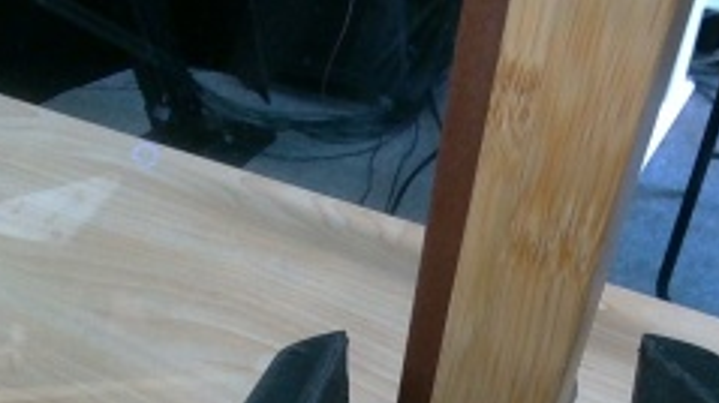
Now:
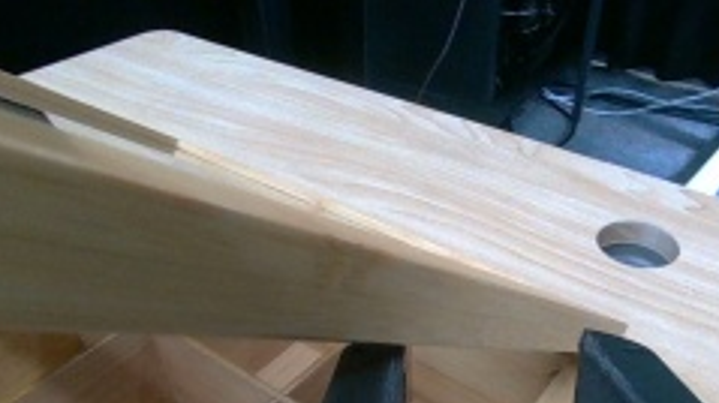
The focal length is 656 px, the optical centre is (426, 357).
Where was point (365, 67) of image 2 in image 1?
[259, 52]
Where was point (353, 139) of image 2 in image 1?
[171, 241]
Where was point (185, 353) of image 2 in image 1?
out of view
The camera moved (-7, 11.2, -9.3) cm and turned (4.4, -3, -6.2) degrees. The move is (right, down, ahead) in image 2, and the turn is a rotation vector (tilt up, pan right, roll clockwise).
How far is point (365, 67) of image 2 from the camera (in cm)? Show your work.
Match in image 1: (259, 52)
Lens distortion: small
With the camera's turn undone = (259, 52) rotated by (-4.4, 3, 6.2) degrees = (329, 100)
Parallax in x = 329 - 365 = -36 px
Pixels from centre = 329 - 426 = -97 px
Depth = (focal length × move right - pixels from centre × move ahead) / parallax = (656 × (-7) - (-97) × (-9.3)) / (-36) = (-4592 - 902.1) / (-36) = -5494.1 / (-36) = 152.6 cm
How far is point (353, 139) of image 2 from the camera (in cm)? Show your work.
Match in image 1: (171, 241)
Lens distortion: small
With the camera's turn undone = (171, 241) rotated by (-4.4, 3, 6.2) degrees = (223, 270)
Parallax in y = 270 - 139 = 131 px
Pixels from centre = 270 - 357 = -87 px
Depth = (focal length × move down - pixels from centre × move ahead) / parallax = (656 × 11.2 - (-87) × (-9.3)) / 131 = (7347.2 - 809.1) / 131 = 6538.1 / 131 = 49.9 cm
